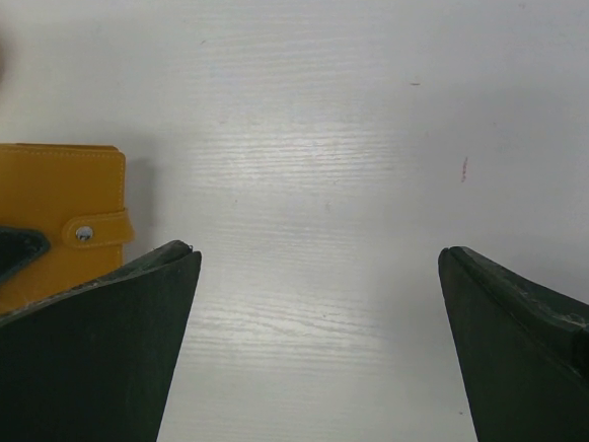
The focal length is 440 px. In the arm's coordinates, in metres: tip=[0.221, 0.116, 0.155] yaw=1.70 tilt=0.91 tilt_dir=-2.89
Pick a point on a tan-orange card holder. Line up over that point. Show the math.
Tan-orange card holder: at (54, 183)
Where the gripper would land: (353, 234)
Gap right in the picture: about -0.175 m
Gap up in the picture: about 0.031 m
Picture right, in the arm's axes = (cos(yaw), sin(yaw)) = (cos(1.70), sin(1.70)) = (-0.129, 0.992)
Picture up, in the arm's axes = (-sin(yaw), cos(yaw)) = (-0.992, -0.129)
Move = gap right * picture right + gap up * picture up = -0.175 * (-0.129, 0.992) + 0.031 * (-0.992, -0.129) = (-0.008, -0.178) m
Goal = tip + move = (0.221, 0.116) + (-0.008, -0.178) = (0.213, -0.062) m
Length of the move = sqrt((-0.008)^2 + (-0.178)^2) = 0.178 m
Lined up before the move (within 0.02 m)? 0.178 >= 0.02, so no
